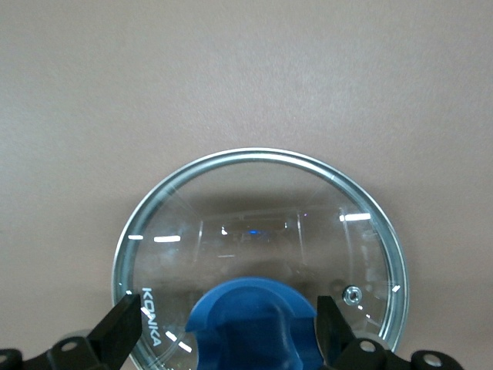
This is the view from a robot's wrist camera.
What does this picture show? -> A round clear lid with a blue knob and the word KONKA on it lies on a plain beige surface, with two black gripper fingers at the bottom edge.
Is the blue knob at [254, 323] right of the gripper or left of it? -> The answer is right.
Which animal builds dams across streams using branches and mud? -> The beaver.
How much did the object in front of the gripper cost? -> I can't tell its price from a photo.
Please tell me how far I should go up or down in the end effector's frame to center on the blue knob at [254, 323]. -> You need 0.1 cm down.
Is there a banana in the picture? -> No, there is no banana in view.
